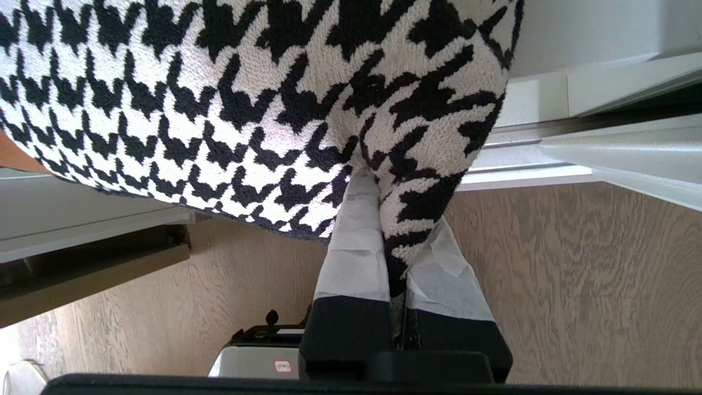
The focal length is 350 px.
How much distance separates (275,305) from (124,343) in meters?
0.60

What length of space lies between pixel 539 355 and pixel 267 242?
24.92 inches

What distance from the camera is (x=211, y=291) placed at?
0.94 m

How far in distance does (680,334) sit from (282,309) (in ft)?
2.59

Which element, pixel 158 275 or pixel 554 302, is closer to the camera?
pixel 554 302

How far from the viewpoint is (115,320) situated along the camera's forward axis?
3.585 ft

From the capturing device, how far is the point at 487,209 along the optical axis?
686 millimetres

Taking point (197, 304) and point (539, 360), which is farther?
point (197, 304)

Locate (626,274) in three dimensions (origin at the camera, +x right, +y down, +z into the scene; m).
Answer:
(0.484, 0.136, 0.619)

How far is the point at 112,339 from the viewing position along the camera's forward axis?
43.78 inches

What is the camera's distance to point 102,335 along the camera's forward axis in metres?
1.12

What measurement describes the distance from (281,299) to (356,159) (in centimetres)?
79.4

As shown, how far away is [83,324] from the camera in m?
1.15

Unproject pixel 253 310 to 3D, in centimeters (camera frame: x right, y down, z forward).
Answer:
(-25.4, 28.9, 90.3)

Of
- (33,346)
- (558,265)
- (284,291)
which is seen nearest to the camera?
(558,265)

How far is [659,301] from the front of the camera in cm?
60.9

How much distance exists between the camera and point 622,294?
628 mm

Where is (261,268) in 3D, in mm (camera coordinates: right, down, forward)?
(-225, 176, 875)

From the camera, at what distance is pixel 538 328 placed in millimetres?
683

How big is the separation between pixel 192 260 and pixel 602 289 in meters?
0.94

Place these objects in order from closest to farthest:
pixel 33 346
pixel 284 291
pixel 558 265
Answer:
pixel 558 265 → pixel 284 291 → pixel 33 346

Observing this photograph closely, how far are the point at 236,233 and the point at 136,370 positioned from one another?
625 mm

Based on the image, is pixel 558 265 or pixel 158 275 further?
pixel 158 275
